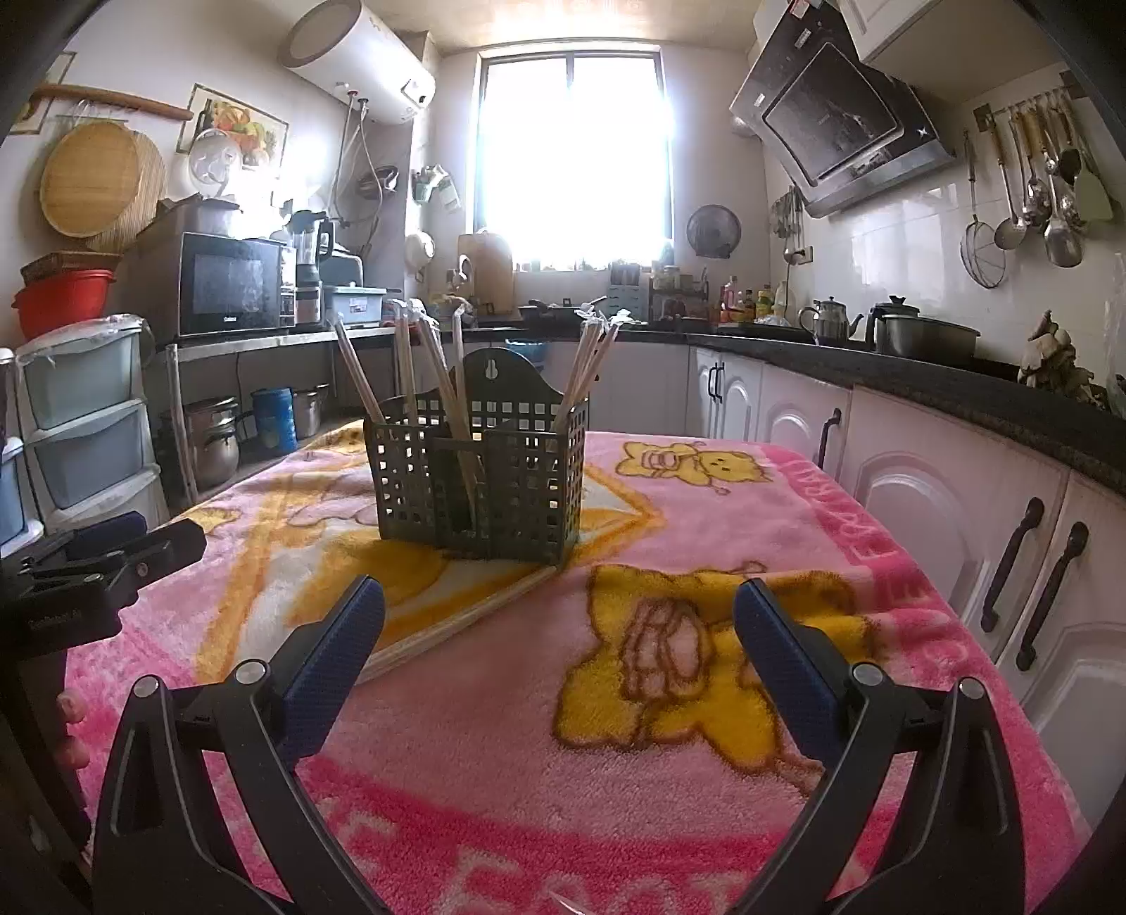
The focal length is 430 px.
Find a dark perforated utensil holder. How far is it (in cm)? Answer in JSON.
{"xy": [529, 493], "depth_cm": 31.9}
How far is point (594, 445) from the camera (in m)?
0.66
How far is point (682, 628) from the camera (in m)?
0.26
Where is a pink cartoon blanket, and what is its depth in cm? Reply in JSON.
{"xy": [592, 745], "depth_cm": 17.2}
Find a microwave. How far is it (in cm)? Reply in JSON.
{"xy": [205, 300], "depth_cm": 73.2}
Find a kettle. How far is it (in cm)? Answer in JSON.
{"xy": [830, 329], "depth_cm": 96.0}
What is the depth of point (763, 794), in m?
0.13
